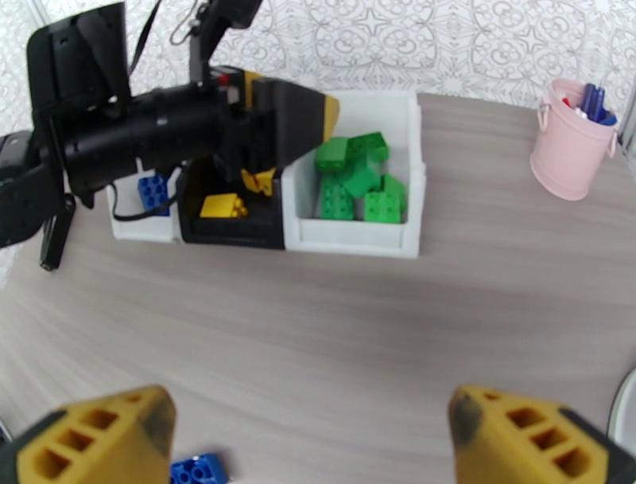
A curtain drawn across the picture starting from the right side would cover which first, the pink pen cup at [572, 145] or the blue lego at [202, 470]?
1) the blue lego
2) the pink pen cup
2

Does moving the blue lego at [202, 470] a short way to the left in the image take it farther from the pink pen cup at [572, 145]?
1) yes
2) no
1

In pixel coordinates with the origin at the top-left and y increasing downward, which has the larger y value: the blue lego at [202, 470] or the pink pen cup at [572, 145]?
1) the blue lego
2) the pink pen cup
1

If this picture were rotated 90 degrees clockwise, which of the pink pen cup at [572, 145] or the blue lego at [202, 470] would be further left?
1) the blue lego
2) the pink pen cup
1

